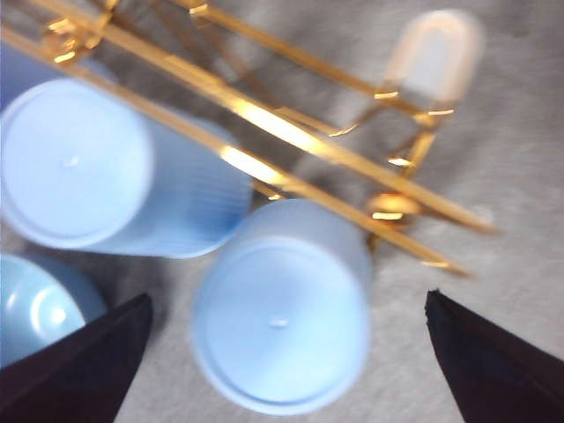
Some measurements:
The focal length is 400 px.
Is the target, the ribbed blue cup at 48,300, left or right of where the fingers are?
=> Left for the ribbed blue cup at 48,300.
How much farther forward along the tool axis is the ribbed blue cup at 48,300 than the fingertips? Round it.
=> About 5 in along the axis.
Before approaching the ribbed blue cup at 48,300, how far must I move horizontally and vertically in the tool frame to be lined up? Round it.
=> You'd move 7 in left and 4 in down.
